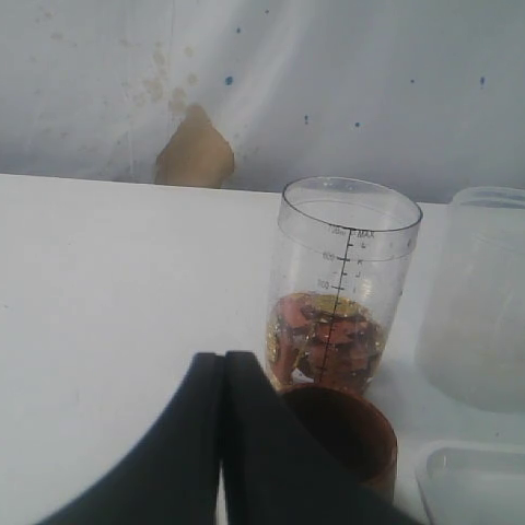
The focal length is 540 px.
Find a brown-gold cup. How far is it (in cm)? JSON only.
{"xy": [359, 432], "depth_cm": 28.6}
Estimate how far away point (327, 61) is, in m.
0.70
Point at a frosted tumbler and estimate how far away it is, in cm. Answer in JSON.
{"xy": [501, 296], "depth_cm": 35.9}
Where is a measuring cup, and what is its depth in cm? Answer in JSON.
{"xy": [339, 284], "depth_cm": 31.4}
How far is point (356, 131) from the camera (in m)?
0.75
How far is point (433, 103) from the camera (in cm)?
73.0
